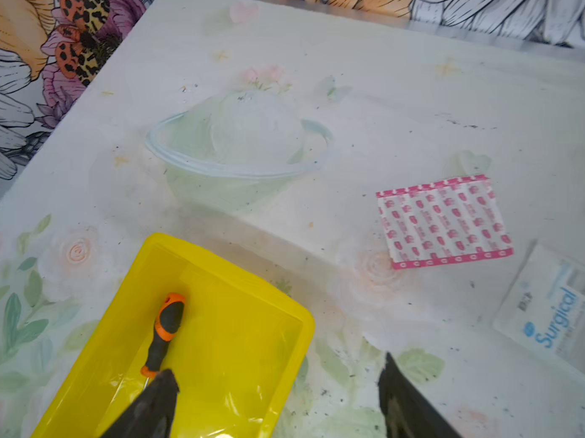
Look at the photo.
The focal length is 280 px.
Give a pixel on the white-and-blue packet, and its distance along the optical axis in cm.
[582, 327], 26.3 centimetres
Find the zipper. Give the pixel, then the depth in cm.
Not found
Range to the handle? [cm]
About 28.2 centimetres
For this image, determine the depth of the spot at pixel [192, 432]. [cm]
About 27.0 centimetres
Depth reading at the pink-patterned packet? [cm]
About 31.3 centimetres
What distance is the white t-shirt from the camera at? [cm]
No white t-shirt in view
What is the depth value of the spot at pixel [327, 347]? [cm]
About 28.5 centimetres
